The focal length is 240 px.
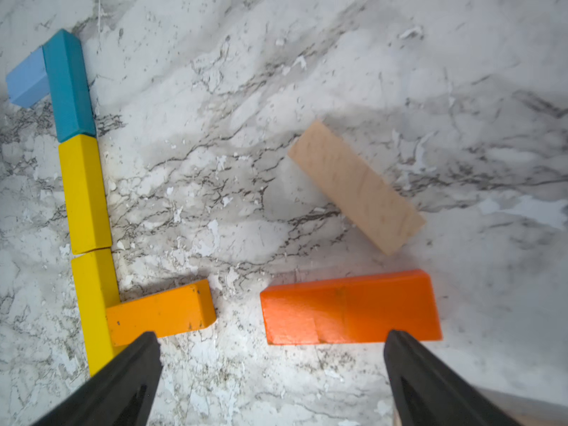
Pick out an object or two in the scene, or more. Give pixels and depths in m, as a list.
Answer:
- plain-wood bar (355, 187): 0.129 m

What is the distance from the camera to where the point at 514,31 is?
0.12 m

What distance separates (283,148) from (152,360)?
4.89 inches

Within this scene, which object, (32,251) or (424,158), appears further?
(32,251)

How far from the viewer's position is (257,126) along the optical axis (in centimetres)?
15.9

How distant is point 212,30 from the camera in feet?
0.56

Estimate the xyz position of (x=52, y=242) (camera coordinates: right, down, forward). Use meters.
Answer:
(-0.226, 0.027, 0.217)

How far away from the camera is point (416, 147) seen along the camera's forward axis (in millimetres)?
134

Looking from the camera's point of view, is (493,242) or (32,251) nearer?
(493,242)

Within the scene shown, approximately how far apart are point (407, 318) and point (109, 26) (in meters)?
0.30

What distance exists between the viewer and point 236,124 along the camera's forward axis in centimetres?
16.3

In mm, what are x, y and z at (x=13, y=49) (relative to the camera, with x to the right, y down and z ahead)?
(-294, -165, 237)

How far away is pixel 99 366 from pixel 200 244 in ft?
0.41

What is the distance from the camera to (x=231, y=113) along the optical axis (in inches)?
6.48

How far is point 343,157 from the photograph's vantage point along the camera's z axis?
0.428 ft

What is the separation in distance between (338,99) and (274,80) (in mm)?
44

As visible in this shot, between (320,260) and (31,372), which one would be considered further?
(31,372)

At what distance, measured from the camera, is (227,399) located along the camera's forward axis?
0.536ft
